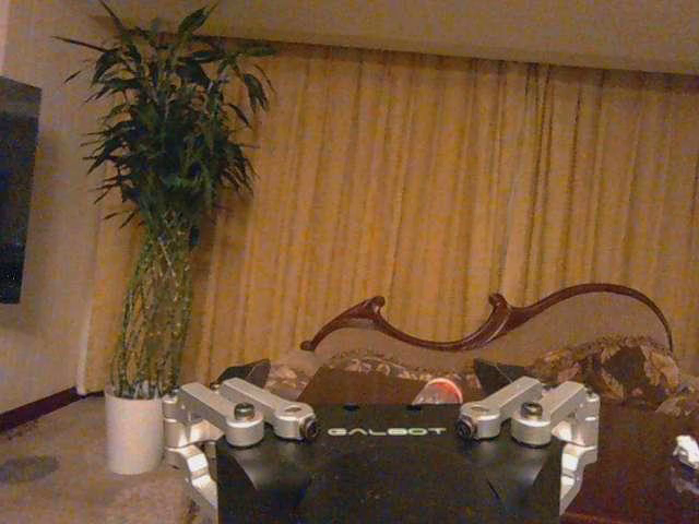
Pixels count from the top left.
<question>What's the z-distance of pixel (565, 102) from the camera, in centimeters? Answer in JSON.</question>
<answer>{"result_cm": 253}</answer>
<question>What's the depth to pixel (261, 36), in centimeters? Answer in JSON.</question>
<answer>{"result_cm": 253}</answer>
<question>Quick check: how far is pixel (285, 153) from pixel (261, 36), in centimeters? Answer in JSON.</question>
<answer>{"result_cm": 69}</answer>
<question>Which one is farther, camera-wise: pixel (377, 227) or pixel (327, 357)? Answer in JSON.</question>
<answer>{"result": "pixel (377, 227)"}</answer>
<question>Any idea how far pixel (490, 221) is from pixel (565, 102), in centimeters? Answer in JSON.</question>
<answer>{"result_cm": 84}</answer>
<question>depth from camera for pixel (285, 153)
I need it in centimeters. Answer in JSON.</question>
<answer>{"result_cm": 262}</answer>
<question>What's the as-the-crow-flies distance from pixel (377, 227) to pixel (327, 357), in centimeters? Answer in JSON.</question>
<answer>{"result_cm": 94}</answer>
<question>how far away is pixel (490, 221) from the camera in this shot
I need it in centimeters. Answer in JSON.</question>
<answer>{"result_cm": 253}</answer>
